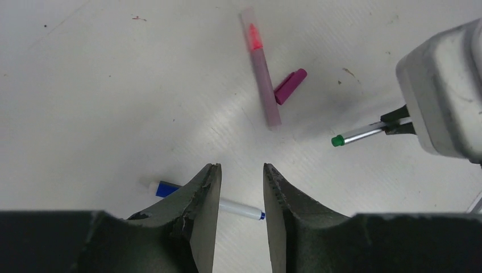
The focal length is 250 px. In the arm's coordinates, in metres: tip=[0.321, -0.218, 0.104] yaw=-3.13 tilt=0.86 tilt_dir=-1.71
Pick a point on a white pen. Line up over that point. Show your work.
White pen: at (161, 189)
Spot straight below the gripper: (226, 154)
Error right in the image: about -0.058 m
Error up in the image: about -0.028 m
Image right, in the arm's axes = (cos(yaw), sin(yaw)) = (cos(-3.13), sin(-3.13)) = (-1.000, -0.012)
Image up, in the arm's axes = (-sin(yaw), cos(yaw)) = (0.012, -1.000)
Move = error right * image right + error up * image up = -0.058 * (-1.000, -0.012) + (-0.028) * (0.012, -1.000) = (0.058, 0.029) m
Goal = tip + move = (0.321, -0.218) + (0.058, 0.029) = (0.379, -0.189) m
Length of the move = sqrt(0.058^2 + 0.029^2) = 0.065 m
Lined up before moving (within 0.02 m)? 0.065 >= 0.02, so no
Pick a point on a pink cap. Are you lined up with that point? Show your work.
Pink cap: at (283, 91)
Spot straight below the gripper: (226, 154)
Error right in the image: about 0.055 m
Error up in the image: about 0.061 m
Image right, in the arm's axes = (cos(yaw), sin(yaw)) = (cos(-3.13), sin(-3.13)) = (-1.000, -0.012)
Image up, in the arm's axes = (-sin(yaw), cos(yaw)) = (0.012, -1.000)
Move = error right * image right + error up * image up = 0.055 * (-1.000, -0.012) + 0.061 * (0.012, -1.000) = (-0.054, -0.062) m
Goal = tip + move = (0.321, -0.218) + (-0.054, -0.062) = (0.267, -0.280) m
Length of the move = sqrt((-0.054)^2 + (-0.062)^2) = 0.082 m
Lined up (within 0.02 m)? 0.082 >= 0.02, so no
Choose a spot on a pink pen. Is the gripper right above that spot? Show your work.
Pink pen: at (265, 85)
Spot straight below the gripper: (226, 154)
Error right in the image: about 0.036 m
Error up in the image: about 0.067 m
Image right, in the arm's axes = (cos(yaw), sin(yaw)) = (cos(-3.13), sin(-3.13)) = (-1.000, -0.012)
Image up, in the arm's axes = (-sin(yaw), cos(yaw)) = (0.012, -1.000)
Move = error right * image right + error up * image up = 0.036 * (-1.000, -0.012) + 0.067 * (0.012, -1.000) = (-0.035, -0.067) m
Goal = tip + move = (0.321, -0.218) + (-0.035, -0.067) = (0.286, -0.285) m
Length of the move = sqrt((-0.035)^2 + (-0.067)^2) = 0.076 m
Lined up (within 0.02 m)? 0.076 >= 0.02, so no
